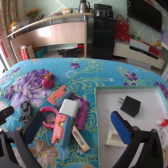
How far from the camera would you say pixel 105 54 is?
1191 mm

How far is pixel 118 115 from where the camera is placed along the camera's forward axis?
90mm

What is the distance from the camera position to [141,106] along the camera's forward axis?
0.200 meters

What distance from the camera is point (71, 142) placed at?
14.0cm

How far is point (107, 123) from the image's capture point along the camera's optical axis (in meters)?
0.171

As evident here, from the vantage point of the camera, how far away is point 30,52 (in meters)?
1.089

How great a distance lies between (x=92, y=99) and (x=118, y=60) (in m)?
1.338

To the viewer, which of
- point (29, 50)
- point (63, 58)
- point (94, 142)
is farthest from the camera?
point (29, 50)

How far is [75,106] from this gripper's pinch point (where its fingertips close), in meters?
0.061

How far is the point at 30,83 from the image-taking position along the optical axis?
265 mm

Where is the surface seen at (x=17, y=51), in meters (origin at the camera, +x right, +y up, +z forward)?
(-1.164, 0.613, 0.949)

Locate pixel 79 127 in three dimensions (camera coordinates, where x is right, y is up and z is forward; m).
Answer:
(-0.008, -0.100, 0.164)

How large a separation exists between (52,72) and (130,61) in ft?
4.750

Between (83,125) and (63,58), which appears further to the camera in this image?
(63,58)

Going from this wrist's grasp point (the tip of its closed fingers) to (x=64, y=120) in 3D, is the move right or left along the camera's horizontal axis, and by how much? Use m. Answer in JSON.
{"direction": "left", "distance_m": 0.027}

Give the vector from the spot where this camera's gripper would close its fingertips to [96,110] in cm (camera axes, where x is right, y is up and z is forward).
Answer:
(4.2, -1.9, 5.5)

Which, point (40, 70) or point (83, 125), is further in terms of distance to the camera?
point (40, 70)

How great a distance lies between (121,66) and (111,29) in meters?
0.904

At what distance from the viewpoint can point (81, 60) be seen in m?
0.362

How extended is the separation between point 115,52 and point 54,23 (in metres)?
1.215

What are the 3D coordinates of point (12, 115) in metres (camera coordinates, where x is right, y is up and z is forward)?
(-0.228, -0.100, 0.160)

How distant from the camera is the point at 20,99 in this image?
0.208m

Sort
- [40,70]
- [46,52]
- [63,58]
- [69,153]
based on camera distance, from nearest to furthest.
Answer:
[69,153], [40,70], [63,58], [46,52]

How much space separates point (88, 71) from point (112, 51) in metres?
1.050

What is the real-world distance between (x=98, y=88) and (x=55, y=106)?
0.424ft

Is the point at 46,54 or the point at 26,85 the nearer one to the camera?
the point at 26,85

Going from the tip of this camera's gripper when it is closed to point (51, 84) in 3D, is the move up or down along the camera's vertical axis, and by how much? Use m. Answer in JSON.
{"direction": "up", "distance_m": 0.043}
